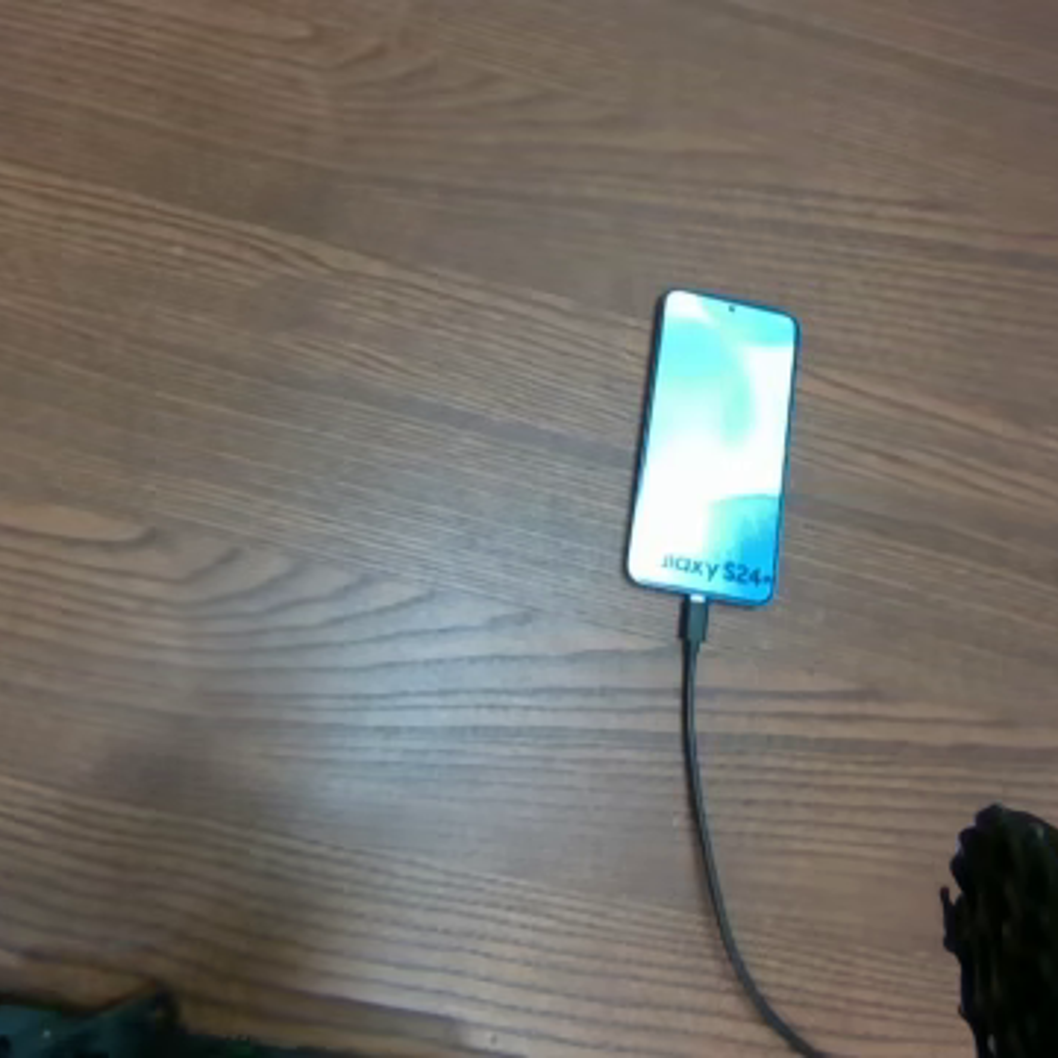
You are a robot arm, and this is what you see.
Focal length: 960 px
Tell me if the phone would slide into a 16 centimeters opening without touching the sides. (Y/N) Answer: Y
What's the physical length of the phone, in centimeters? Answer: 15.5 centimeters
For this image, determine the depth of the phone. I need it in centimeters. Answer: 48.7 centimeters
